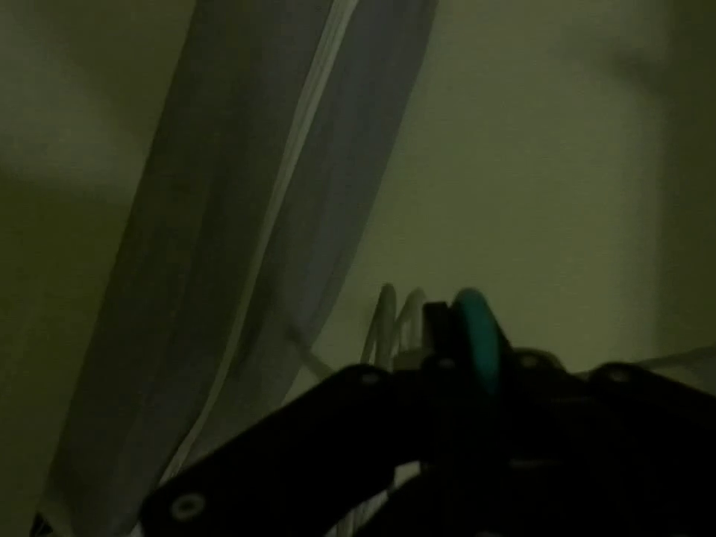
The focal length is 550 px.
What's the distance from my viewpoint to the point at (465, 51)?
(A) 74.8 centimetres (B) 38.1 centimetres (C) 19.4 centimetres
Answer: A
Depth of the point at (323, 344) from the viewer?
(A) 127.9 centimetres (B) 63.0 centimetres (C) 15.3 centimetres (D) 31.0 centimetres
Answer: B
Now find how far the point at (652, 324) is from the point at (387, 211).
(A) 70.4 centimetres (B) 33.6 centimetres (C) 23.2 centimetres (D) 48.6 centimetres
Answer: B
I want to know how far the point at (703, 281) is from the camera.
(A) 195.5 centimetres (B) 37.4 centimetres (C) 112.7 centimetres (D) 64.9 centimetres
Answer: D
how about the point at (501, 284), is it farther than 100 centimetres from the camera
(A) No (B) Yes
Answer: A
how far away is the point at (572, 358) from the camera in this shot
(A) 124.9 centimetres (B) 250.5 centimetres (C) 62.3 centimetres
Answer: C
